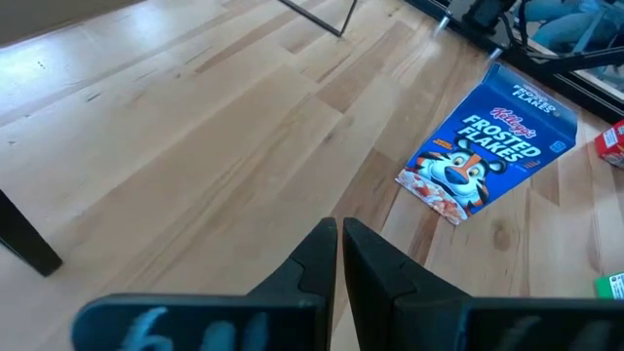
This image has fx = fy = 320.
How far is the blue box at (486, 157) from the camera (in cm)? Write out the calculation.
Physical span ≈ 12.5 cm
Edges: (438, 212), (543, 94)
Span in pixels = √((543 − 438)² + (212 − 94)²) = 158 px
Depth = focal length × physical span / span in pixels = 320 × 12.5 / 158 = 25.3 cm
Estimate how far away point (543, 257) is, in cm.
30.8
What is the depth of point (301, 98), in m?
0.33
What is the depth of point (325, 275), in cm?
6.5
